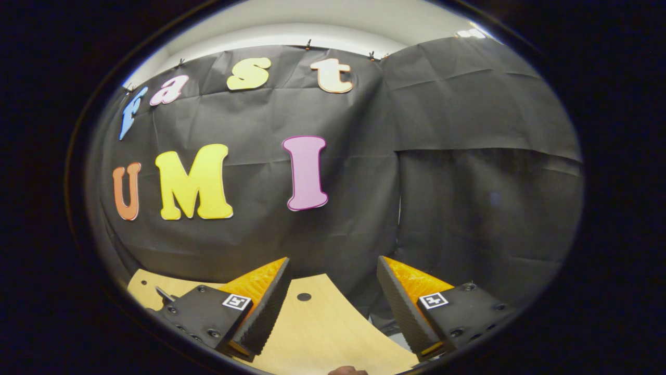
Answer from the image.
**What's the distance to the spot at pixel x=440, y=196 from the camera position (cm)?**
about 66.2 centimeters

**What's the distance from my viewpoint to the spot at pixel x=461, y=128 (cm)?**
about 50.2 centimeters

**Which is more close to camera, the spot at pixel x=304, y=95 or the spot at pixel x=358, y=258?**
the spot at pixel x=304, y=95

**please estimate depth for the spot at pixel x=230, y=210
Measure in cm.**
about 53.9 centimeters

